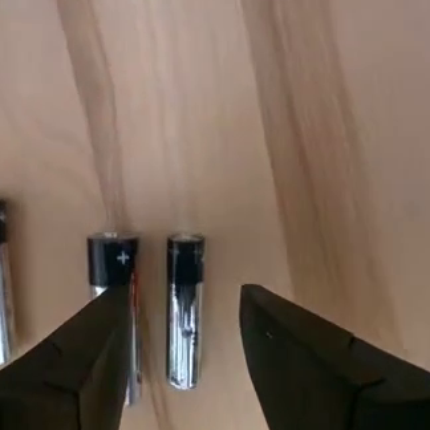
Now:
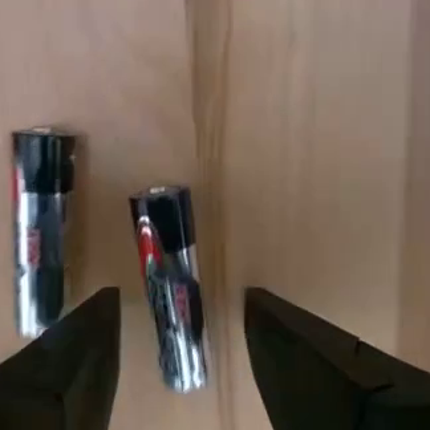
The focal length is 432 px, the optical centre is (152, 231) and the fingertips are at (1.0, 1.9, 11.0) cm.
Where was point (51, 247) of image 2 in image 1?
out of view
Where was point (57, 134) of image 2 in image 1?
out of view
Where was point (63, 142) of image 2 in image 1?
out of view
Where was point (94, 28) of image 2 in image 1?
[13, 117]
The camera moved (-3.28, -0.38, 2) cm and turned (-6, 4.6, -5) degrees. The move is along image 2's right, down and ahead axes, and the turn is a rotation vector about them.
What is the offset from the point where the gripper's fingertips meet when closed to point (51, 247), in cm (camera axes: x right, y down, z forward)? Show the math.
Same point in image 1: out of view, so can't triangulate
Estimated depth ~ 9.8 cm
Right of the camera = (x - centre x) * depth / focal length = (51 - 152) * 9.8 / 432 = -2.3 cm
Down from the camera = (y - centre y) * depth / focal length = (247 - 231) * 9.8 / 432 = 0.4 cm
From the fingertips = (right, down, depth) - fingertips = (-2.3, 0.4, 9.8) - (1.0, 1.9, 11.0) = (-3.3, -1.5, -1.2) cm
Between the fingers? no
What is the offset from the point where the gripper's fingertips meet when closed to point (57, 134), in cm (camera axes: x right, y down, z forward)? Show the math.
Same point in image 1: out of view, so can't triangulate
Estimated depth ~ 9.3 cm
Right of the camera = (x - centre x) * depth / focal length = (57 - 152) * 9.3 / 432 = -2.0 cm
Down from the camera = (y - centre y) * depth / focal length = (134 - 231) * 9.3 / 432 = -2.1 cm
From the fingertips = (right, down, depth) - fingertips = (-2.0, -2.1, 9.3) - (1.0, 1.9, 11.0) = (-3.0, -4.0, -1.7) cm
Between the fingers? no
